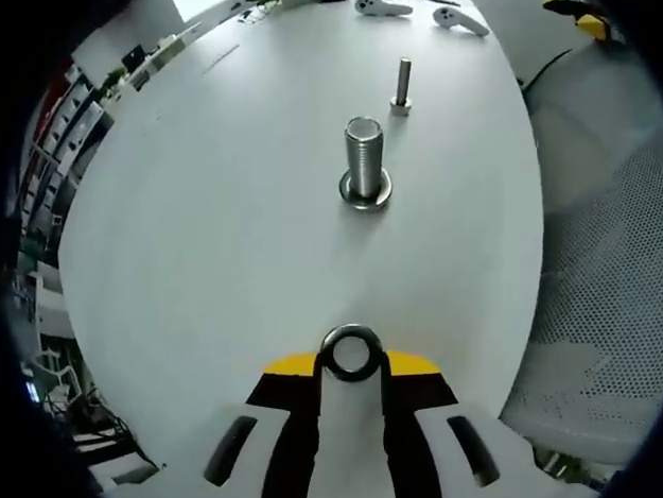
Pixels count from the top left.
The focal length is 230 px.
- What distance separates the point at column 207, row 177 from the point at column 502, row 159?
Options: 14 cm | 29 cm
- 29 cm
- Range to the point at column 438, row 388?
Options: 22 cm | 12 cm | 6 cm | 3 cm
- 6 cm
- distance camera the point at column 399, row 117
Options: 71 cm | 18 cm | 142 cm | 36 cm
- 18 cm
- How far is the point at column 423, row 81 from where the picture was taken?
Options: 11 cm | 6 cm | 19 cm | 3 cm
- 19 cm
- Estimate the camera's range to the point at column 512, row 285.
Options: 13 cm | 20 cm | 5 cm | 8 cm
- 13 cm
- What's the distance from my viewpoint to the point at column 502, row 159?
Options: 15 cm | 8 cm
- 15 cm
